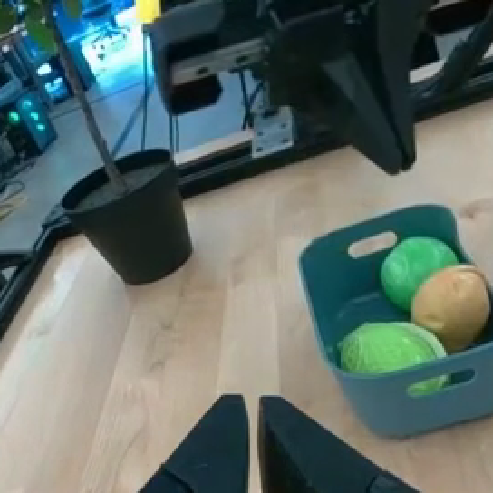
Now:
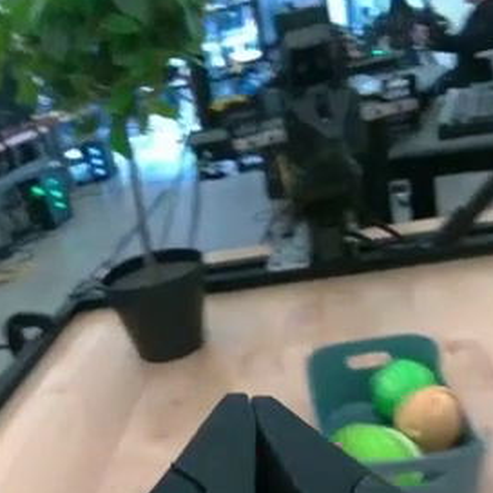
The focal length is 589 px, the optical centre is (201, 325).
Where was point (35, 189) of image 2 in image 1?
[12, 115]
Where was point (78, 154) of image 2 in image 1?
[51, 69]
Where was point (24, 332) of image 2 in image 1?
[2, 273]
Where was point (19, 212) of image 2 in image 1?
[0, 143]
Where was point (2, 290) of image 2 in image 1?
[1, 228]
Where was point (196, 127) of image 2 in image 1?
[158, 14]
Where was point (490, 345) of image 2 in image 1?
out of view
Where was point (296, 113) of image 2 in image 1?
out of view
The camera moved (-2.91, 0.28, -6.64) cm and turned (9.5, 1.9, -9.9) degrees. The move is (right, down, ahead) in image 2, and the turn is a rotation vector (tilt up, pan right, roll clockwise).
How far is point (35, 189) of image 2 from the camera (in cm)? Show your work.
Match in image 1: (12, 115)
Lens distortion: small
Without the rotation = (12, 115) rotated by (-9.5, -1.9, 9.9) degrees = (29, 189)
Shift in x = 29 - 35 = -6 px, too small to triangulate
Depth by eye ≈ 504.7 cm
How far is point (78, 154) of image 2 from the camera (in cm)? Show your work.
Match in image 1: (51, 69)
Lens distortion: small
Without the rotation = (51, 69) rotated by (-9.5, -1.9, 9.9) degrees = (75, 154)
Shift in x = 75 - 78 = -3 px, too small to triangulate
Depth by eye ≈ 557.0 cm
